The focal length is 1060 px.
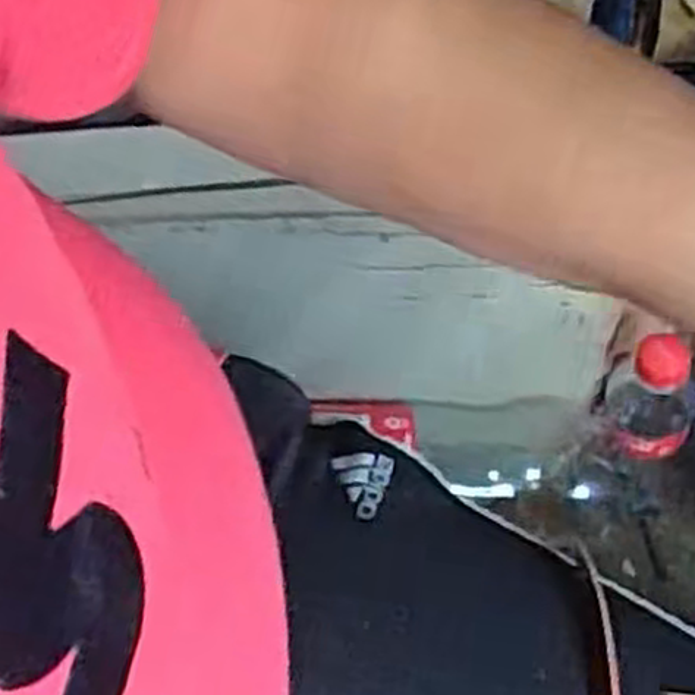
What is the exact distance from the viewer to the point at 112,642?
177 mm

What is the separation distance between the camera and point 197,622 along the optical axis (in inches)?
8.31

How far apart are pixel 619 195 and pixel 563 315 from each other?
1.289 feet

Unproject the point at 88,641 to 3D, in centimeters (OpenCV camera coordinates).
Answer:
(-4.0, 4.5, 17.0)

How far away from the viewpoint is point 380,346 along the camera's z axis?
2.078ft

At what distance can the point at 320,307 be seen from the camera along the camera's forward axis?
2.017 ft

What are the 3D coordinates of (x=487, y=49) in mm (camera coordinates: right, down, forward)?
(34, -72, 247)

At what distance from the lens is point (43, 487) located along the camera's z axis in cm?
15.9

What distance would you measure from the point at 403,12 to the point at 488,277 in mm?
352

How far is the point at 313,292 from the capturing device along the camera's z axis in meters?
0.608

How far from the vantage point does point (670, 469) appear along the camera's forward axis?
2.433 ft

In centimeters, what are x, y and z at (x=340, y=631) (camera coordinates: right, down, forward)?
(-0.2, 7.2, 28.3)

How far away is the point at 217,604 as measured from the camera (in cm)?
22.3

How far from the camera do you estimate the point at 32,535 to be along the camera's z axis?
15.5cm
